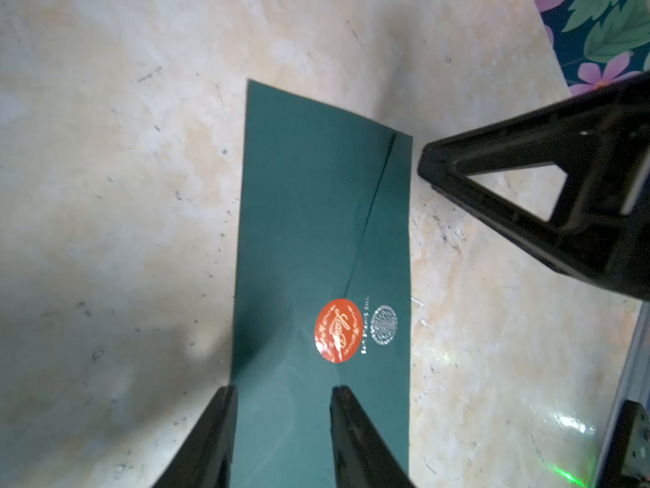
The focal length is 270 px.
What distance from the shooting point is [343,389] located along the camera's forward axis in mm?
87

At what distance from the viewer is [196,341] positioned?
109 millimetres

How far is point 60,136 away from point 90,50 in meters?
0.036

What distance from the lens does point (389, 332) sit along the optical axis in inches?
6.50

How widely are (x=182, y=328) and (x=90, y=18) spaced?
124 millimetres

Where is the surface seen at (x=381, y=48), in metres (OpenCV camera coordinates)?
(0.035, -0.120, 0.185)

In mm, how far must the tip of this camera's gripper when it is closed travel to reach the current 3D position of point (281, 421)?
41

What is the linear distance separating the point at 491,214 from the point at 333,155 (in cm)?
8.0

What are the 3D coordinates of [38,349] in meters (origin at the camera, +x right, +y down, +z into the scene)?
(-0.099, 0.034, 0.082)

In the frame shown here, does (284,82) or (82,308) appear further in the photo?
(284,82)

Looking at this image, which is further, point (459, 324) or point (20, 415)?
point (459, 324)

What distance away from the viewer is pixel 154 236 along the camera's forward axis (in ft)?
0.342

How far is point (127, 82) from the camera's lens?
103 millimetres

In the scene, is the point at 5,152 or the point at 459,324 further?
the point at 459,324

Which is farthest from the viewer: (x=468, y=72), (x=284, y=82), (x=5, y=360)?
(x=468, y=72)

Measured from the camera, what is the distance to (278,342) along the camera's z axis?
0.127 metres

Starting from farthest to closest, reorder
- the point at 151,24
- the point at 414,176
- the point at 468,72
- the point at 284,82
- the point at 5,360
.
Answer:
the point at 468,72 > the point at 414,176 > the point at 284,82 > the point at 151,24 > the point at 5,360

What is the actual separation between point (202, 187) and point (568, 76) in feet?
1.585

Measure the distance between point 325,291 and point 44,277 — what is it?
0.116 meters

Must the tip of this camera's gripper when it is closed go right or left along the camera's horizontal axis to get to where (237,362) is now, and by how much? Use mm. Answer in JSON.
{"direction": "left", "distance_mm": 27}

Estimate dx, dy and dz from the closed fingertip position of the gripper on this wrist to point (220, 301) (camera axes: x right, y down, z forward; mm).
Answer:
(-34, -27, 22)

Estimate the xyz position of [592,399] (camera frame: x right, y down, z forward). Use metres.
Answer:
(0.252, 0.139, 0.297)

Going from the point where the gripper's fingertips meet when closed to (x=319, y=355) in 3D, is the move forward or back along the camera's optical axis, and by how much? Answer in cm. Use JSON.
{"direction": "forward", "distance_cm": 4.4}

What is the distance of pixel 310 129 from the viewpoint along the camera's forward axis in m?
0.149

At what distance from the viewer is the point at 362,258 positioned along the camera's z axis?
158 millimetres

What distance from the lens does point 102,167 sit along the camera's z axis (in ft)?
0.316

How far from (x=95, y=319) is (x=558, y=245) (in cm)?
17.4
